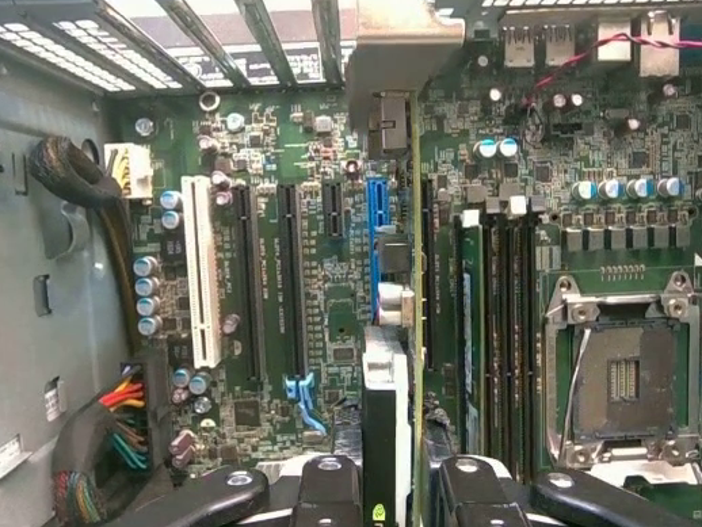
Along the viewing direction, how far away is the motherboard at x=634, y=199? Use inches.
9.8 inches, roughly.
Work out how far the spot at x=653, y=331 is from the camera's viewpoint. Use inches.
Somewhere near 9.9 inches.
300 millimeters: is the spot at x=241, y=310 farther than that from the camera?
no
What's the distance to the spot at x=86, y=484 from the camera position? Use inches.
About 7.5 inches.
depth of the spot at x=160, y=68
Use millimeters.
Depth: 203 millimeters.
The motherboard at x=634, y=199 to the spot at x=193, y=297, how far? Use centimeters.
Straight line: 21.1 centimeters.
